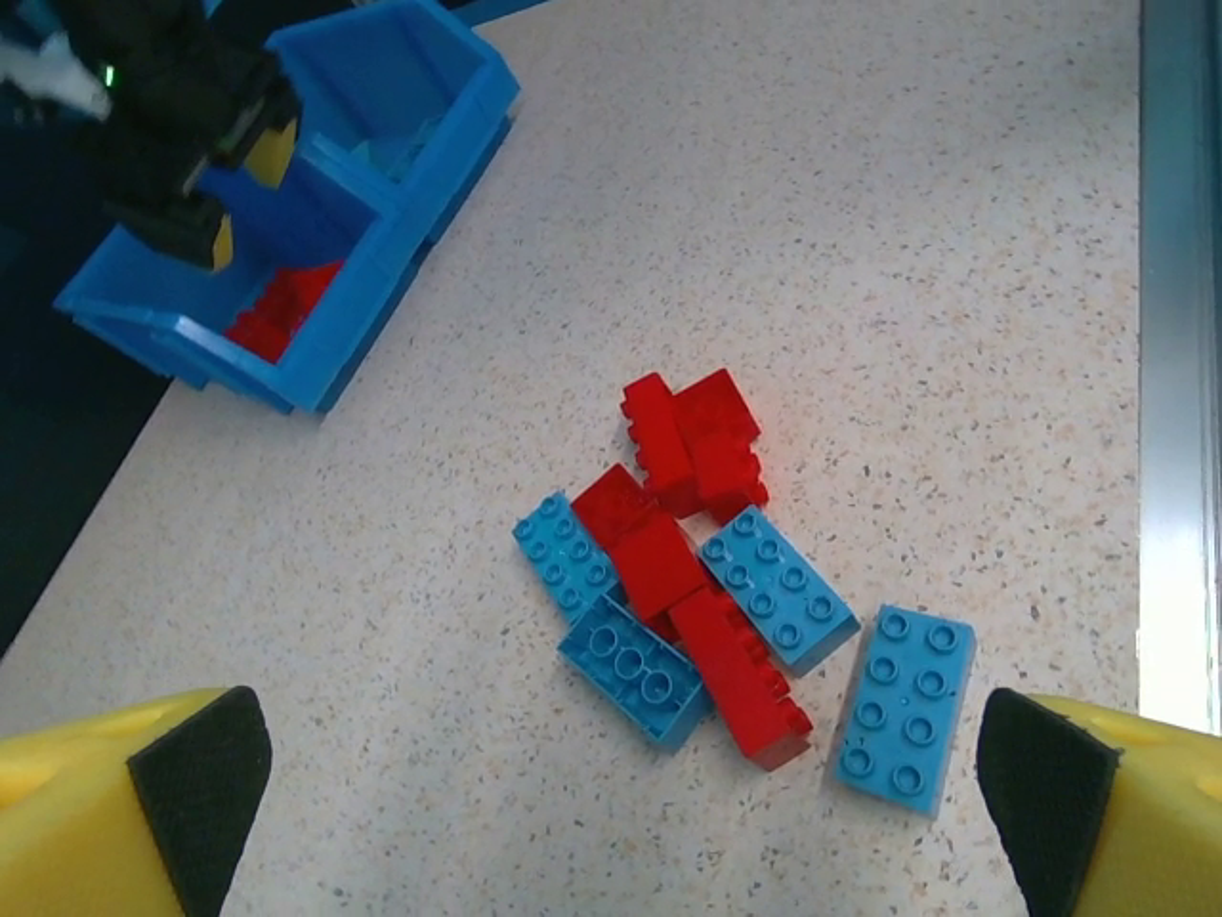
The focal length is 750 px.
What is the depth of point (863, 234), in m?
0.384
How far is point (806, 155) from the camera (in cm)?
43.2
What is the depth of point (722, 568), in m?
0.306
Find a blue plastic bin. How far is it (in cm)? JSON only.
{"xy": [405, 94], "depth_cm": 62.7}
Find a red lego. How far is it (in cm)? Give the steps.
Position in the image: (770, 726)
Edges: (693, 595), (788, 758)
Apparent span = √((788 − 693)² + (758 − 595)²) = 189 px
Physical span ≈ 6.8 cm
Depth = focal length × physical span ÷ apparent span = 750 × 6.8 ÷ 189 = 27.0 cm
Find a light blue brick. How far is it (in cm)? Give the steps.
Position in the image: (774, 583)
Edges: (723, 527), (830, 652)
Apparent span = √((830 − 723)² + (652 − 527)²) = 165 px
Physical span ≈ 6.5 cm
Depth = focal length × physical span ÷ apparent span = 750 × 6.5 ÷ 165 = 29.5 cm
